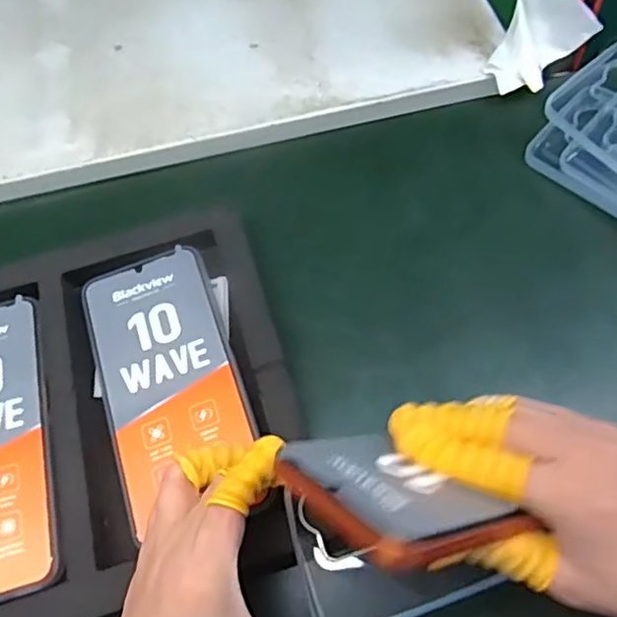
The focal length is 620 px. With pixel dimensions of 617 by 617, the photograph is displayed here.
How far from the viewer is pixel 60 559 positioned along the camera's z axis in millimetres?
331

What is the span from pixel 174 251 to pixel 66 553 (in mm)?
184

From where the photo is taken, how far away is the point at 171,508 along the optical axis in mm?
296

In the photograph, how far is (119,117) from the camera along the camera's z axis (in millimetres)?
470

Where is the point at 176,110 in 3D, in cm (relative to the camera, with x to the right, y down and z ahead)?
(-10.0, -15.0, 46.5)

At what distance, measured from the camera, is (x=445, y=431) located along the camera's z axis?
256 millimetres

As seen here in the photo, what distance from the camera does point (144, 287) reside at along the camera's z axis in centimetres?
39.8

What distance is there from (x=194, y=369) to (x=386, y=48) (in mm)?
296

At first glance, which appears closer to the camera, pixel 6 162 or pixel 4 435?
pixel 4 435

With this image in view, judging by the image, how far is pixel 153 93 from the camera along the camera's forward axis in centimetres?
48.0

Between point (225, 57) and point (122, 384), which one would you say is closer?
point (122, 384)

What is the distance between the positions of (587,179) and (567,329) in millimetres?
113

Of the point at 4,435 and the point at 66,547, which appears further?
the point at 4,435

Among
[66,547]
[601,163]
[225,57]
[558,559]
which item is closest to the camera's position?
[558,559]

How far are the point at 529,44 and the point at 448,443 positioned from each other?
344 mm

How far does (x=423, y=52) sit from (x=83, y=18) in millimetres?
299

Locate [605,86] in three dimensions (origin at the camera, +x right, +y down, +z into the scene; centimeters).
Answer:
(21.0, -15.7, 42.8)

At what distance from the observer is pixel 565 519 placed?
0.740 feet

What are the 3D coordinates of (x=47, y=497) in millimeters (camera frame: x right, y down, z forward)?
(-142, 103, 347)

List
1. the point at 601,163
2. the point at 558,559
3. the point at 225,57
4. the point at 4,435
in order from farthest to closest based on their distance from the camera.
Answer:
1. the point at 225,57
2. the point at 601,163
3. the point at 4,435
4. the point at 558,559

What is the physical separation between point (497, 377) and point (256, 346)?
5.78 inches

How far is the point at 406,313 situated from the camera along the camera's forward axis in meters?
0.395

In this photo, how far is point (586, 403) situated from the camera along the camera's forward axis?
0.376 m
